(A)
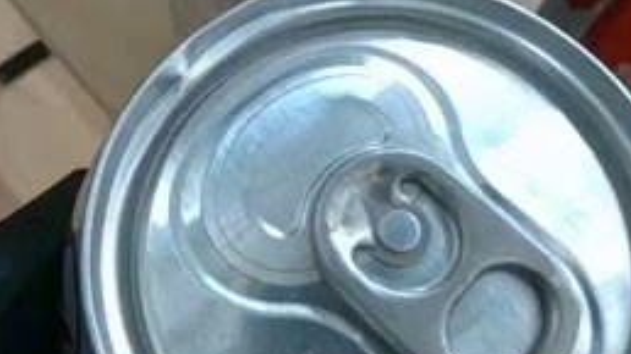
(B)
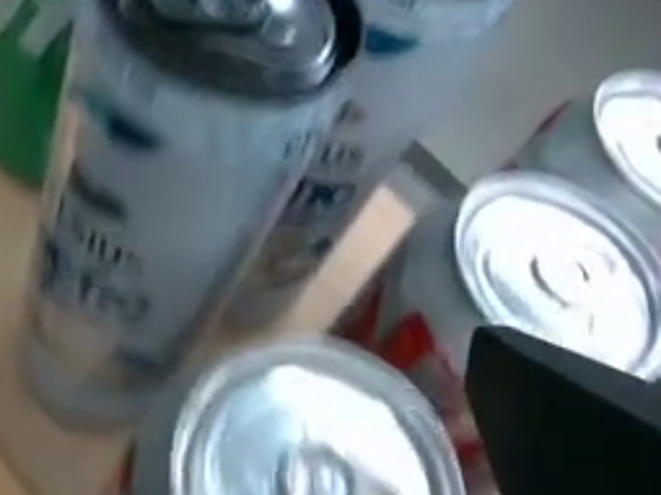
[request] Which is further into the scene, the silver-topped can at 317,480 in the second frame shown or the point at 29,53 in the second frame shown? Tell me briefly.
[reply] My answer is the point at 29,53 in the second frame shown.
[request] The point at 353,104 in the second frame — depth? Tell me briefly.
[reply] Estimated at 21.1 centimeters.
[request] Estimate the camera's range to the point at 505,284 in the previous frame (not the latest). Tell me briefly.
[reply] Depth: 7.2 centimeters.
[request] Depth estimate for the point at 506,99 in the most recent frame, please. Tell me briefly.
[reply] It's 204.8 centimeters away.
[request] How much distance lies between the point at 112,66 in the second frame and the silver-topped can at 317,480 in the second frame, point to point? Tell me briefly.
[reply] About 8.3 centimeters, straight-line.
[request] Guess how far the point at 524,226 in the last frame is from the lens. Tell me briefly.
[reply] Roughly 21.0 centimeters.
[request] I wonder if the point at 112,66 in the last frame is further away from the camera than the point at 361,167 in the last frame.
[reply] No
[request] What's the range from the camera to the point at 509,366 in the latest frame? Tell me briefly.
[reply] Its depth is about 10.4 centimeters.
